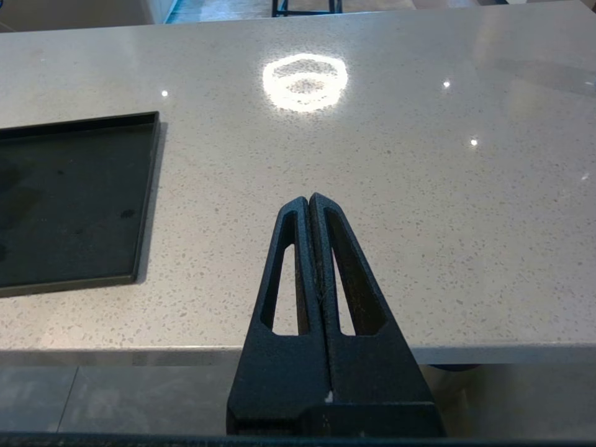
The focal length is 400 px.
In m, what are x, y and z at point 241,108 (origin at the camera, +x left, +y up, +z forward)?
(0.075, 0.149, 0.515)

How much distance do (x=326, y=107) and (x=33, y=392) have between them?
113.7cm

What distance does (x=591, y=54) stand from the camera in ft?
1.888

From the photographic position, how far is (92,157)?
0.454m

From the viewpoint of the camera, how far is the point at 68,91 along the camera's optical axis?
553 mm

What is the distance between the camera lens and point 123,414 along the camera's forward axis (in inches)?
40.53

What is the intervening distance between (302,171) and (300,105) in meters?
0.125

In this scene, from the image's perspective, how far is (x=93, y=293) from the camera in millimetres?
340

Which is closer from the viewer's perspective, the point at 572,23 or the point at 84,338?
the point at 84,338

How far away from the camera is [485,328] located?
319 millimetres

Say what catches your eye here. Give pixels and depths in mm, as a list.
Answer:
- tabletop [375,187]: 418 mm

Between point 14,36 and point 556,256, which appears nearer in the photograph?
point 556,256

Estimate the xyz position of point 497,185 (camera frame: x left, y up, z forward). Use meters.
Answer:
(-0.204, 0.039, 0.417)

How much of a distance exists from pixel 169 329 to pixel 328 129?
294 millimetres

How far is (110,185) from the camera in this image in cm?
42.3

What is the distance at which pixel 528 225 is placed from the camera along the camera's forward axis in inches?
15.12

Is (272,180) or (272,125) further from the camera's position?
(272,125)

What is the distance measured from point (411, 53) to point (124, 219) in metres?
0.463
